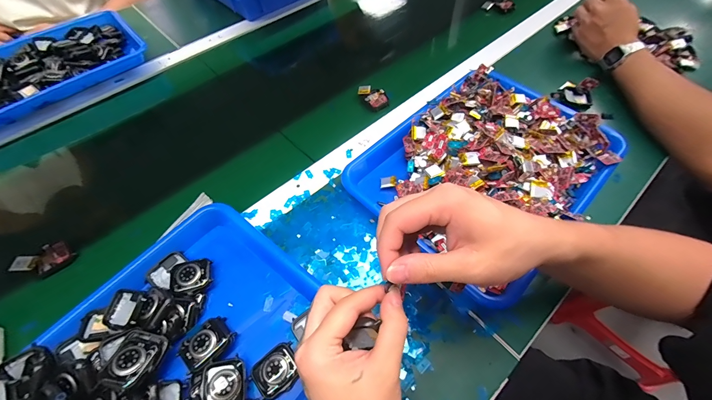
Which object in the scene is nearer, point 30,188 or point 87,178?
point 30,188

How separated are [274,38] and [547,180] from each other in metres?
0.71

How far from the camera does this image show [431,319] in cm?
32.4

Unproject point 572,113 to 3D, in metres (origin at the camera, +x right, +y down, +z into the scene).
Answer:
(0.316, -0.127, 0.441)

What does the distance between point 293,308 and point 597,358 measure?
1.03m

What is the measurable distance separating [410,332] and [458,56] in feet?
4.13

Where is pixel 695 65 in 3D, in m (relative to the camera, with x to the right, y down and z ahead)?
(0.576, -0.229, 0.512)

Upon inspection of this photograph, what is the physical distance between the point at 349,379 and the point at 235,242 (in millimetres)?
237

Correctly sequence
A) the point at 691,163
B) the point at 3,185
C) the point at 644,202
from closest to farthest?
1. the point at 691,163
2. the point at 644,202
3. the point at 3,185

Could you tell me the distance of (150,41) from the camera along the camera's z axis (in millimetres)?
651

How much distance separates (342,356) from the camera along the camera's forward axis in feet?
0.66

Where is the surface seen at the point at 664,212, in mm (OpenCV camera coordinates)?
(593, 23, 581)

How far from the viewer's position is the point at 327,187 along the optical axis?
0.42 m

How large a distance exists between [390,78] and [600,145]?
1.14 m

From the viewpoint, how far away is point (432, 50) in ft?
4.22

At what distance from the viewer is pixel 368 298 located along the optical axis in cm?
22.5

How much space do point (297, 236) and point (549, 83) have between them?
565 mm

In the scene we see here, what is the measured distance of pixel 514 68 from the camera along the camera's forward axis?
2.039 feet

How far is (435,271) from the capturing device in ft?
0.68

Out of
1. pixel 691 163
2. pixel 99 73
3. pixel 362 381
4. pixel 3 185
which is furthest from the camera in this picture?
pixel 3 185

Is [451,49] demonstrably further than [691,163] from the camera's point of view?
Yes

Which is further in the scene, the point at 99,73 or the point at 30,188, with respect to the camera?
the point at 30,188

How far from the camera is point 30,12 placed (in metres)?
0.73
